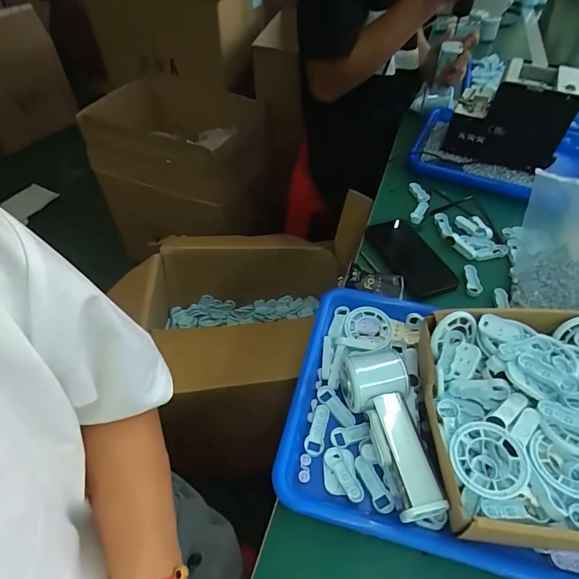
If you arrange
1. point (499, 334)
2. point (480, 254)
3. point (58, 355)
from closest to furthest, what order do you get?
point (58, 355), point (499, 334), point (480, 254)

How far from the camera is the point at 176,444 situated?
59.1cm

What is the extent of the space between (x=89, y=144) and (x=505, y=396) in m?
1.169

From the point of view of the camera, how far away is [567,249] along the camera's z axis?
482mm

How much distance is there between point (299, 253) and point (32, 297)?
69.9 centimetres

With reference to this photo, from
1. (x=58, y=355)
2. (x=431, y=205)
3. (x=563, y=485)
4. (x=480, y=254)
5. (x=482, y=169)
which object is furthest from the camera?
(x=482, y=169)

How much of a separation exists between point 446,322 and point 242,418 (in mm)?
372

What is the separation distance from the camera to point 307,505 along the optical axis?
1.107ft

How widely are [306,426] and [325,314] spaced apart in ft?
0.431

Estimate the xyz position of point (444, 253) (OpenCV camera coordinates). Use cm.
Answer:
(23.5, -5.5, 56.7)

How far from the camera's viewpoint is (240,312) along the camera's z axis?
97.5cm

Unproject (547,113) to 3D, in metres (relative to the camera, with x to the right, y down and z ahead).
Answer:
(0.399, -0.272, 0.568)

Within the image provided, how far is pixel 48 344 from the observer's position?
20.6 cm

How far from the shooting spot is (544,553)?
325 mm

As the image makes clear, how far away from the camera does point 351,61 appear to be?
604 millimetres

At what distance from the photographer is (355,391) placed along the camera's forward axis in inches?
15.02

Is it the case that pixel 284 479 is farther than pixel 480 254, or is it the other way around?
pixel 480 254

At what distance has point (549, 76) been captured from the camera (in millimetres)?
600

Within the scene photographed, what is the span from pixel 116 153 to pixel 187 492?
90.4 centimetres

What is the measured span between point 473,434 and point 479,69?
878mm

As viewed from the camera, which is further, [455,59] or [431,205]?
[455,59]

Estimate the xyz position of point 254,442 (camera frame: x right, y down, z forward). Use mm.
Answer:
(-55, 241, 608)

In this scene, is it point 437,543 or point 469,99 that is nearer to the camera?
point 437,543
